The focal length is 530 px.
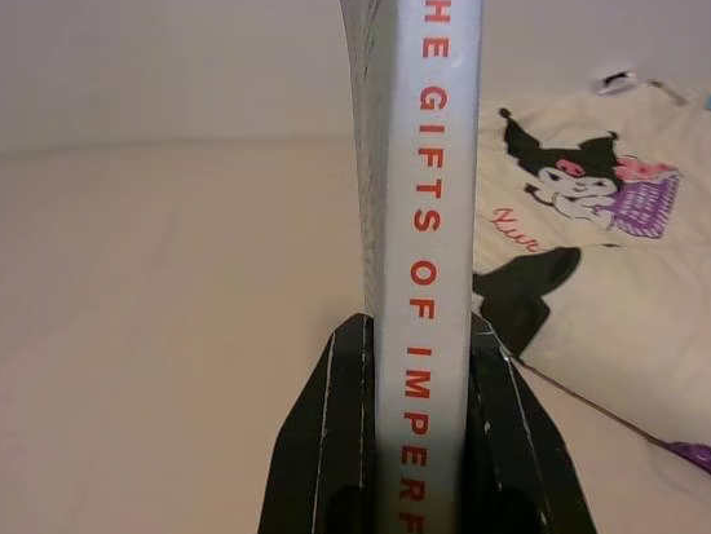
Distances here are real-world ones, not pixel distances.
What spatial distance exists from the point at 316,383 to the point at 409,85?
43mm

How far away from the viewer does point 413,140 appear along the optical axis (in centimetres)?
7.1

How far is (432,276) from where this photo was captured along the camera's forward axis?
0.069 m

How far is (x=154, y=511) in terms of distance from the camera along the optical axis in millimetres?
419

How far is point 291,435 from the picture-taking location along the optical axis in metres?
0.067

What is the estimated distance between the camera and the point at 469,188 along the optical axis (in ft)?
0.229

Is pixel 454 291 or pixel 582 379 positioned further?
pixel 582 379

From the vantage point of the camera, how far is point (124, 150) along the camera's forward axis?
0.823m

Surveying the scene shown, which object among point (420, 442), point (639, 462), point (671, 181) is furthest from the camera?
point (671, 181)

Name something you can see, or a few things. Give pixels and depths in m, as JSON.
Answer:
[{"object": "book", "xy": [427, 261], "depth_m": 0.069}]

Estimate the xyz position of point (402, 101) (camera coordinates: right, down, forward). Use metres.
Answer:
(0.006, -0.022, 0.071)

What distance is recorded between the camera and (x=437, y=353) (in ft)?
0.225

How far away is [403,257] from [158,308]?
552mm

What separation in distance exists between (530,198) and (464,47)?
62.9 cm

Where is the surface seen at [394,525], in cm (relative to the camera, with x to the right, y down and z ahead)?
(0.5, 3.4, 6.8)

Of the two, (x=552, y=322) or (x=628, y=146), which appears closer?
(x=552, y=322)

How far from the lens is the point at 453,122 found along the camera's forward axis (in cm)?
7.0
